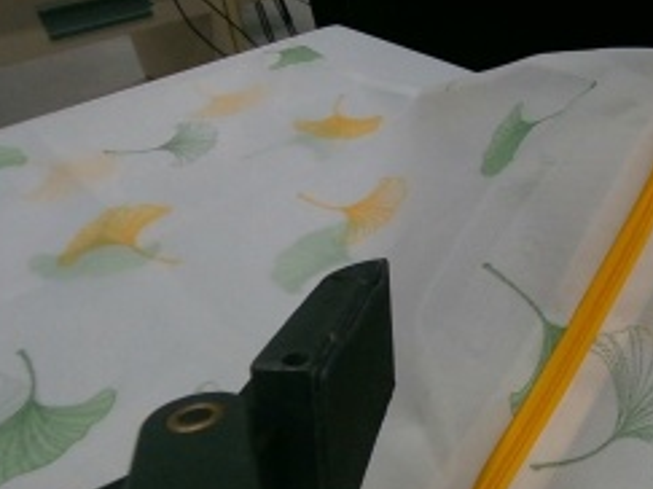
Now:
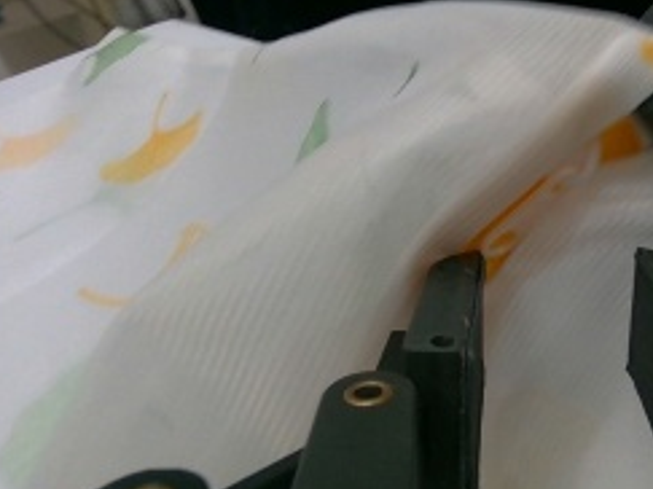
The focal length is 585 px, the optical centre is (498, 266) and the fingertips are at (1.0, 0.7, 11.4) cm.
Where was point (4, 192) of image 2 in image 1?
[223, 130]
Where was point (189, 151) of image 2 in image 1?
[372, 136]
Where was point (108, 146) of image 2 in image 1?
[299, 110]
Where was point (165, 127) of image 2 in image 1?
[346, 116]
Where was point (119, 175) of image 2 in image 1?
[312, 132]
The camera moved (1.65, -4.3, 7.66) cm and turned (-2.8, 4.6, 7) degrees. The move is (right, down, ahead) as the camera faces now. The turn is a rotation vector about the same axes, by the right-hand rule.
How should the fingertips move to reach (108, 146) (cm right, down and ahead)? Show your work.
In image 1: (299, 110)
Lens distortion: small
Without the rotation = (299, 110) rotated by (2.8, -4.6, -7) degrees = (222, 103)
Parallax in x = 222 - 108 = 114 px
Pixels from centre = 222 - 498 = -276 px
Depth = (focal length × move right - pixels from centre × move ahead) / parallax = (585 × 1.65 - (-276) × 7.66) / 114 = (965.25 - (-2114.16)) / 114 = 3079.41 / 114 = 27.0 cm
Right of the camera ≈ -18.2 cm
Down from the camera ≈ -5.6 cm
From the fingertips = (right, down, depth) - fingertips = (-18.2, -5.6, 27.0) - (1.0, 0.7, 11.4) = (-19.2, -6.3, 15.6) cm
Would closing now pinch that exact spot? no
